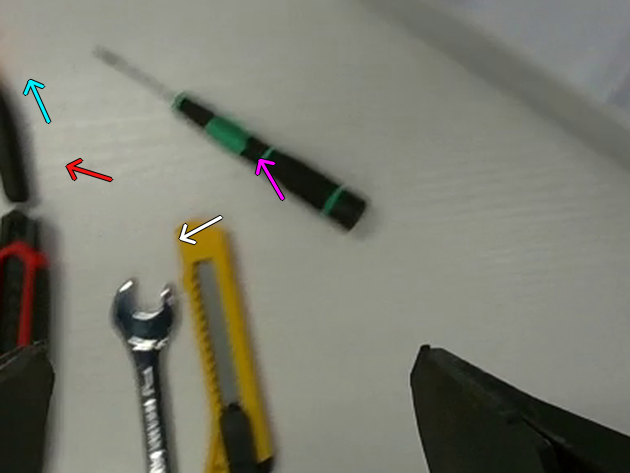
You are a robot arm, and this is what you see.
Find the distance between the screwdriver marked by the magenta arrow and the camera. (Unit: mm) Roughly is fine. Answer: 281 millimeters
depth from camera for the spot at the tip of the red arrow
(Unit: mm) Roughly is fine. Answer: 295 millimeters
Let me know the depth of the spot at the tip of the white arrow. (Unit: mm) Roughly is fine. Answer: 285 millimeters
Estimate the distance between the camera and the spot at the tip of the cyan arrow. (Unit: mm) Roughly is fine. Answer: 297 millimeters
